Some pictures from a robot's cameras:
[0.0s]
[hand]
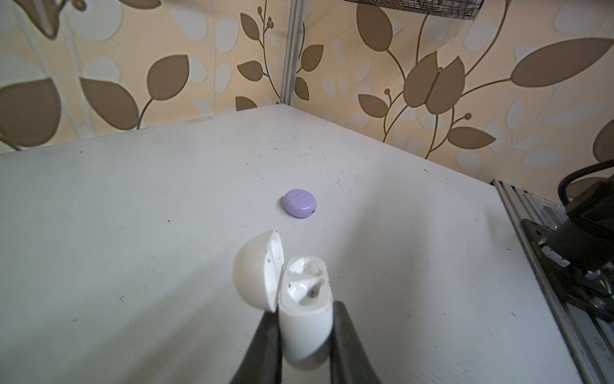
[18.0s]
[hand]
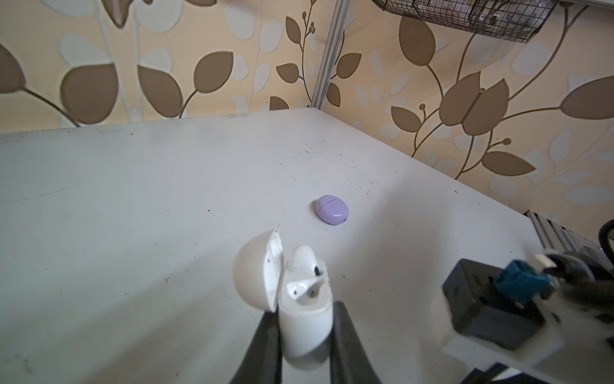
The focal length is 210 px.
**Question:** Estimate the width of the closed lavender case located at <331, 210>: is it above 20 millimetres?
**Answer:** yep

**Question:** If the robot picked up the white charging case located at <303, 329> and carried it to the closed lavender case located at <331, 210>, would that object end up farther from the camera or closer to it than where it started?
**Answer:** farther

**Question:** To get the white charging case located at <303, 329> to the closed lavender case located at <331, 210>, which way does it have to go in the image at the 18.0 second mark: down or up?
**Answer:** up

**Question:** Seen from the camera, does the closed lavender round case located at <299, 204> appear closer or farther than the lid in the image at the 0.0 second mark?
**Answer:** farther

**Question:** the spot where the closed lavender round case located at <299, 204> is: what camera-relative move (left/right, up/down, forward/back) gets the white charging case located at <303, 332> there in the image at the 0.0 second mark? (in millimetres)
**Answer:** left 9 / up 27 / forward 236

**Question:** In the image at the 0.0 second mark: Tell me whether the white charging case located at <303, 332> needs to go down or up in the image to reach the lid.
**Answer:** up

